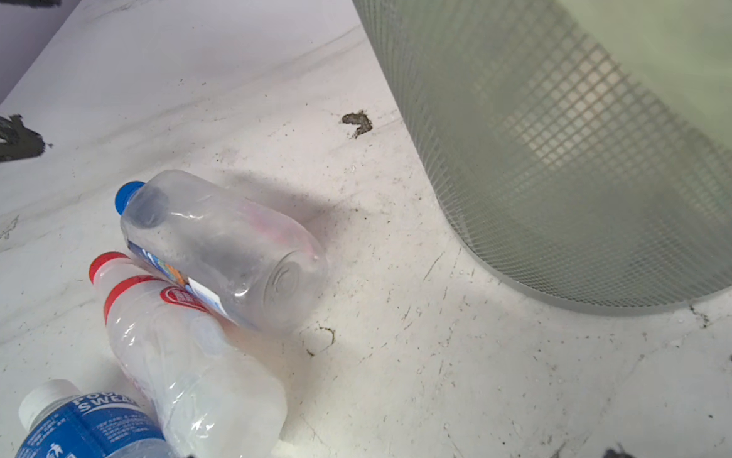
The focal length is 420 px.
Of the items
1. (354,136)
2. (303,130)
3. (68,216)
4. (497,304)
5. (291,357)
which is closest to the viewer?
(497,304)

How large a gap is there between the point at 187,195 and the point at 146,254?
43mm

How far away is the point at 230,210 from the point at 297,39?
0.790 feet

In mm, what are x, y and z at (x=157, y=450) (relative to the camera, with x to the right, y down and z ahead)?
(-111, 111, 233)

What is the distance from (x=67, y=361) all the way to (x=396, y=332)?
0.26 meters

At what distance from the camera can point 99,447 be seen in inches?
8.68

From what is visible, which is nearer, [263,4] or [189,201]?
[189,201]

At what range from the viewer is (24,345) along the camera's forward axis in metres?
0.35

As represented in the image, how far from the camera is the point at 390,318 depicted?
260 millimetres

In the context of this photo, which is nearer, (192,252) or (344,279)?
(192,252)

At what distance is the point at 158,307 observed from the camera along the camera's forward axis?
0.26m

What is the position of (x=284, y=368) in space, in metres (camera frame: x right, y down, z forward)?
(-0.050, 0.082, 0.269)

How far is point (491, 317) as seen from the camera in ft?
0.79

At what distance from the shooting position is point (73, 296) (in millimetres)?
365

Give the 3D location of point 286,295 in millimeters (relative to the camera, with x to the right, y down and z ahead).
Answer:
(-46, 36, 251)

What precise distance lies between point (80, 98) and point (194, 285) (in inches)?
15.83

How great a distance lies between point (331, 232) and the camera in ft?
1.01

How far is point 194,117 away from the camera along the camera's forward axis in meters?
0.43

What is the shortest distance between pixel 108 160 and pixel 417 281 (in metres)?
0.35

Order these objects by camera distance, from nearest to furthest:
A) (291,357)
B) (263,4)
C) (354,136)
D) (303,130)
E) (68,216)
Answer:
(291,357) < (354,136) < (303,130) < (68,216) < (263,4)

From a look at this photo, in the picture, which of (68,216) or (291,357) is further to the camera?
(68,216)

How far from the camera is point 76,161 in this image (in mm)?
462

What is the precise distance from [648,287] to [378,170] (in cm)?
19.3
